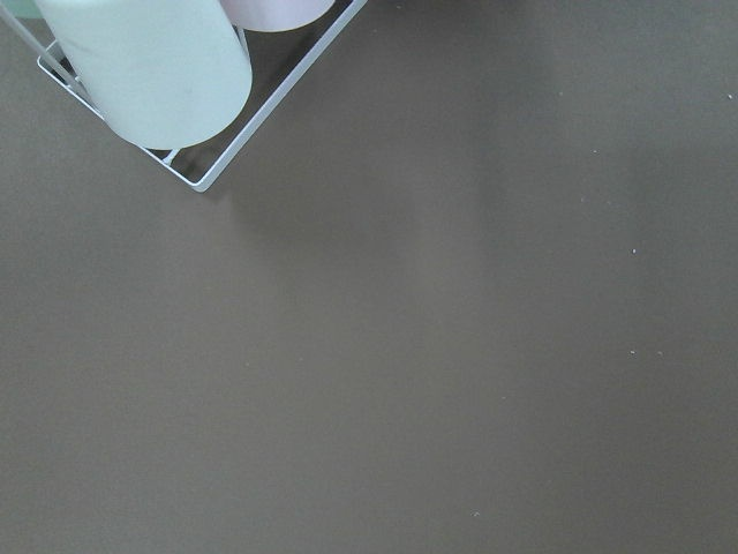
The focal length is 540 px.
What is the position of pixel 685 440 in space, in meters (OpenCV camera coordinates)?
(0.200, 0.102, 0.337)

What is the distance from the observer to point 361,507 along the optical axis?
0.323 m

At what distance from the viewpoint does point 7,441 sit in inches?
12.53

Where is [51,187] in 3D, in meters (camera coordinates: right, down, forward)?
(-0.201, -0.058, 0.338)

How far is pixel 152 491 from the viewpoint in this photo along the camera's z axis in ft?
1.046

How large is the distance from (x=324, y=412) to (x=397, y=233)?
12.1 cm

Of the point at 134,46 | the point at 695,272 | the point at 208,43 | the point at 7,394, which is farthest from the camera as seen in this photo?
the point at 695,272

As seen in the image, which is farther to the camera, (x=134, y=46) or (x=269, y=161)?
(x=269, y=161)

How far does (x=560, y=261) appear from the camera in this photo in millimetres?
347

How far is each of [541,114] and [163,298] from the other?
0.273 meters

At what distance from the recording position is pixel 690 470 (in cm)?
33.5

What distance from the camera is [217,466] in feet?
1.057

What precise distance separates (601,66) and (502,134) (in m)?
0.086

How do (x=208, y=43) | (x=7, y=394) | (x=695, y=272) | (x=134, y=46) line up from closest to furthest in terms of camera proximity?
(x=134, y=46) → (x=208, y=43) → (x=7, y=394) → (x=695, y=272)

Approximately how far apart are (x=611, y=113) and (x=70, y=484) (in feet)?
1.364

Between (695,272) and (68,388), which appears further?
(695,272)

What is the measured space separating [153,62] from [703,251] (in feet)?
1.128

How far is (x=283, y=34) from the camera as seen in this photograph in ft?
1.158

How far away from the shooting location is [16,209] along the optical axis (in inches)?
13.19

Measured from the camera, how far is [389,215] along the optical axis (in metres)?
0.345

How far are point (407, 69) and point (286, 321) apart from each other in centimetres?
18.5

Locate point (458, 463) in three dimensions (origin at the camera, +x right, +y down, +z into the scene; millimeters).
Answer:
(55, 113, 329)
